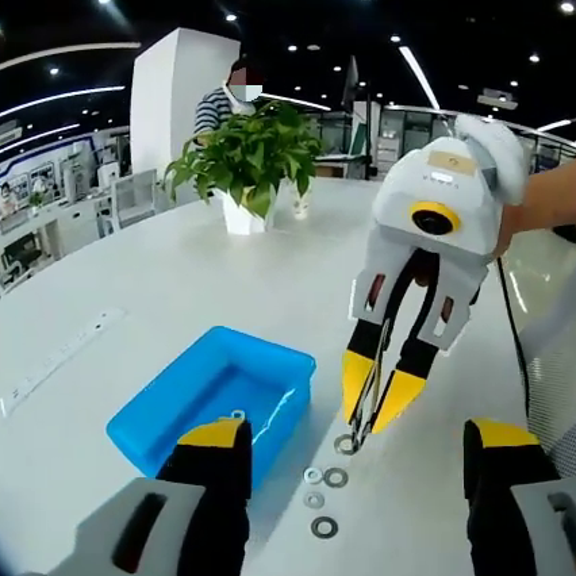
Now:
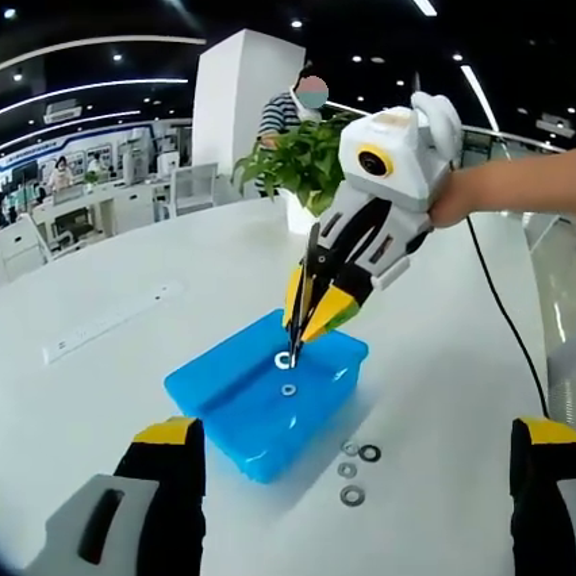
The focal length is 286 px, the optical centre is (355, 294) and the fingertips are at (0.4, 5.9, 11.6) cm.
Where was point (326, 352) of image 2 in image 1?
[272, 370]
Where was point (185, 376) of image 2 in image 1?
[128, 418]
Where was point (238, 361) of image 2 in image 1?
[180, 392]
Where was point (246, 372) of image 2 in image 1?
[191, 402]
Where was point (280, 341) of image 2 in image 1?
[223, 363]
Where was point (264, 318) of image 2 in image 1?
[203, 337]
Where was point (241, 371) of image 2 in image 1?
[186, 401]
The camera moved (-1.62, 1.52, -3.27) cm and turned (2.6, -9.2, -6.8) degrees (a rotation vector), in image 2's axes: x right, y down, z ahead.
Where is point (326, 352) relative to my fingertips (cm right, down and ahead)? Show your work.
Same point in image 1: (272, 370)
Lens distortion: too large to triangulate
Depth ~ 30.5 cm
Right of the camera = (x - centre x) * depth / focal length = (326 - 355) * 30.5 / 286 = -3.1 cm
Down from the camera = (y - centre y) * depth / focal length = (352 - 294) * 30.5 / 286 = 6.2 cm
Offset = (right, down, depth) - fingertips = (-3.1, 6.2, 30.5) - (0.4, 5.9, 11.6) = (-3.5, 0.3, 18.9) cm
Between the fingers? no
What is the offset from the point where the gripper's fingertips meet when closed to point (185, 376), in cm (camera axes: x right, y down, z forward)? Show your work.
Same point in image 1: (128, 418)
Lens distortion: too large to triangulate
Depth ~ 22.0 cm
Right of the camera ~ -15.4 cm
Down from the camera ~ 7.5 cm
Offset = (right, down, depth) - fingertips = (-15.4, 7.5, 22.0) - (0.4, 5.9, 11.6) = (-15.8, 1.6, 10.4) cm
Between the fingers? no
